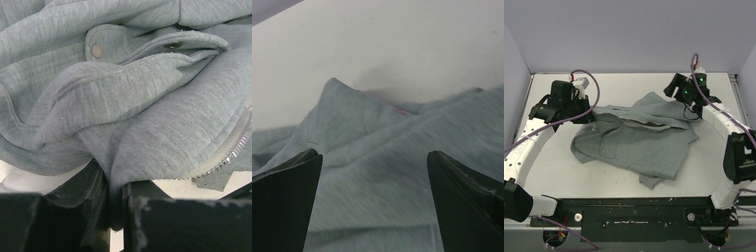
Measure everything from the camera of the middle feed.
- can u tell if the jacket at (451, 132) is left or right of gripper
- Right
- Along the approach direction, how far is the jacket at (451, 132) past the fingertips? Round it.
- 6 cm
